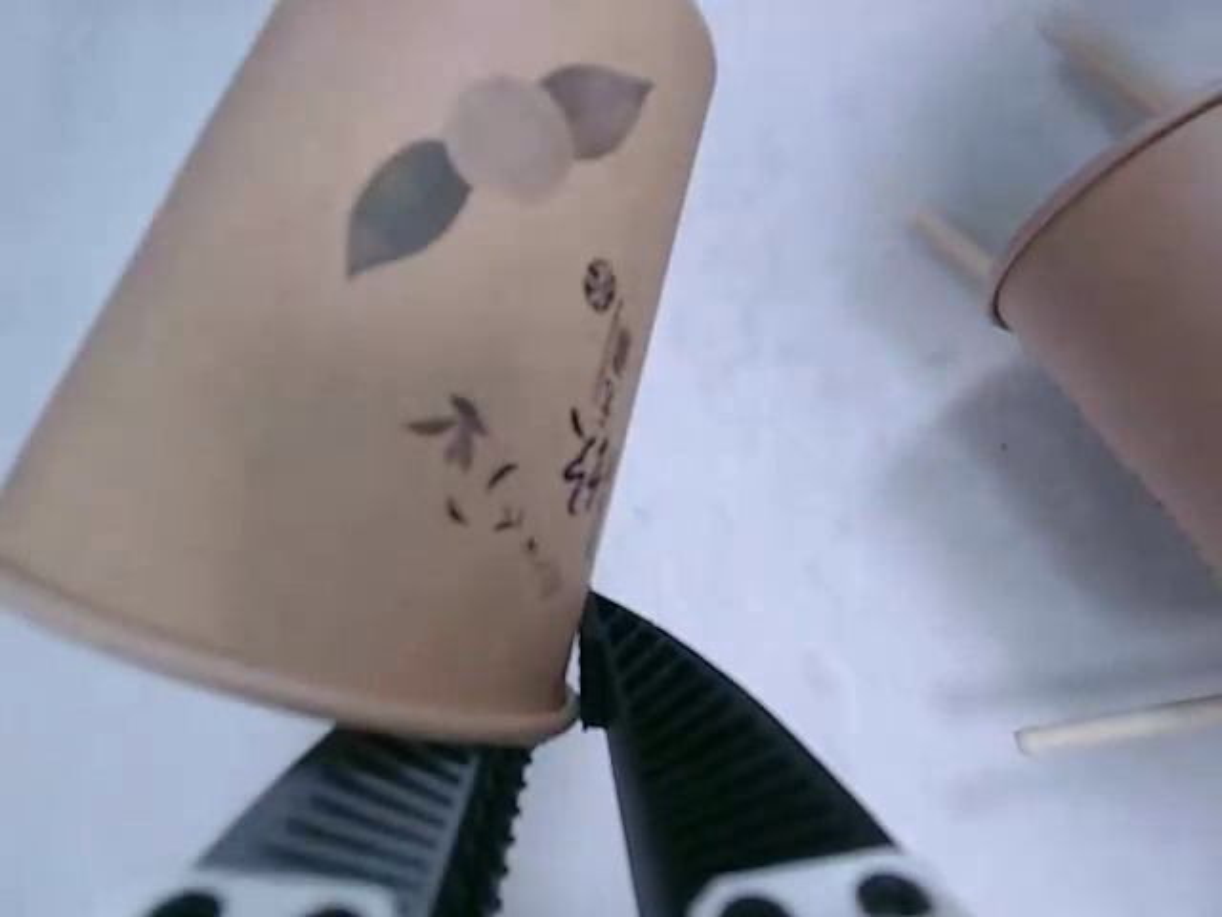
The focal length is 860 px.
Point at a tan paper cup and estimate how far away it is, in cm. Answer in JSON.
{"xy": [312, 478], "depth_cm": 10.9}
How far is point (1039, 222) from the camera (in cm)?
15.0
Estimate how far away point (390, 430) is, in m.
0.11
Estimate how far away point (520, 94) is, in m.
0.13
